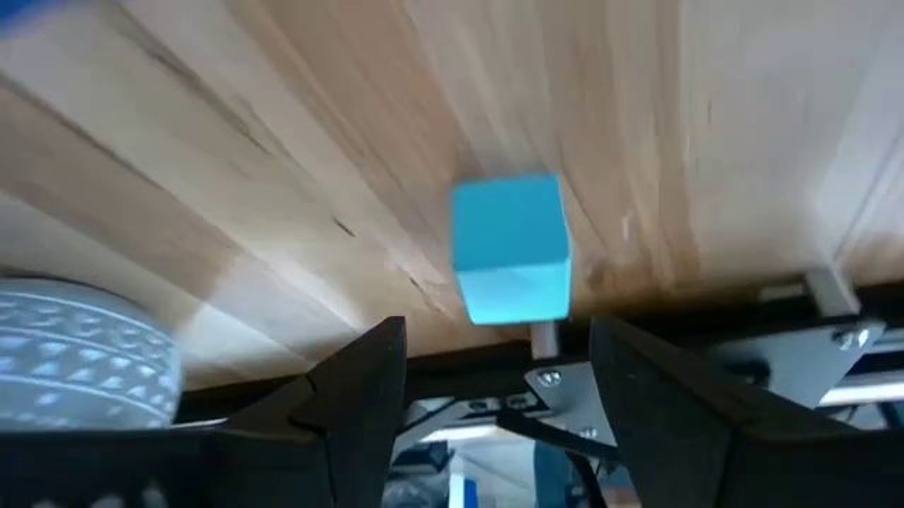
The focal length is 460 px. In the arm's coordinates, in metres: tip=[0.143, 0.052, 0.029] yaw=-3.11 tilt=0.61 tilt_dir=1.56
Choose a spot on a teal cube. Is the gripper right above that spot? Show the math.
Teal cube: at (509, 250)
Spot straight below the gripper: (504, 291)
Gap right in the picture ≈ 0.000 m
Gap up in the picture ≈ 0.010 m
Picture right, in the arm's axes = (cos(yaw), sin(yaw)) = (cos(-3.11), sin(-3.11)) = (-1.000, -0.032)
Picture up, in the arm's axes = (-sin(yaw), cos(yaw)) = (0.032, -1.000)
Move = gap right · picture right + gap up · picture up = 0.000 · (-1.000, -0.032) + 0.010 · (0.032, -1.000) = (0.000, -0.010) m
Target = tip + move = (0.143, 0.052) + (0.000, -0.010) = (0.143, 0.042) m
Length of the move = √(0.000² + (-0.010)²) = 0.010 m
Lined up (within 0.02 m)? 0.010 < 0.02, so yes
